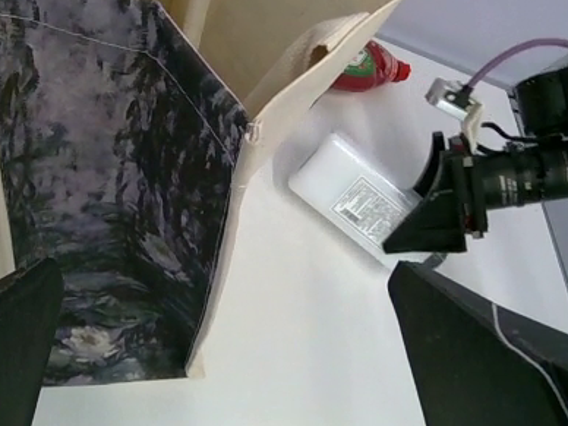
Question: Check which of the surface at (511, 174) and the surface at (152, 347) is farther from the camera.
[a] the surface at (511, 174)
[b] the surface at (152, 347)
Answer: [a]

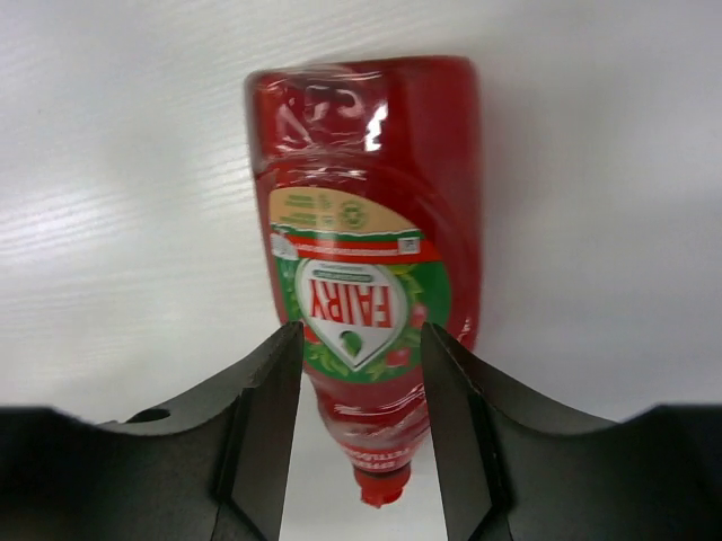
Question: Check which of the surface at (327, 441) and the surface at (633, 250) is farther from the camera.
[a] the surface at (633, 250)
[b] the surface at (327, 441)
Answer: [b]

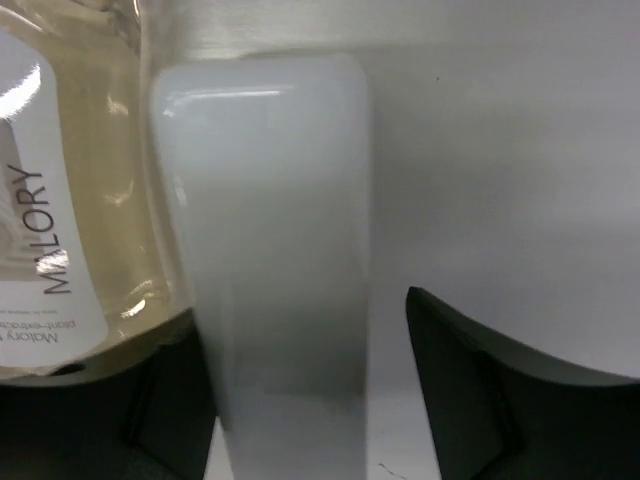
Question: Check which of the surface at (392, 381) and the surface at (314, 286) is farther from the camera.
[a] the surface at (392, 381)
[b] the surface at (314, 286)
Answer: [a]

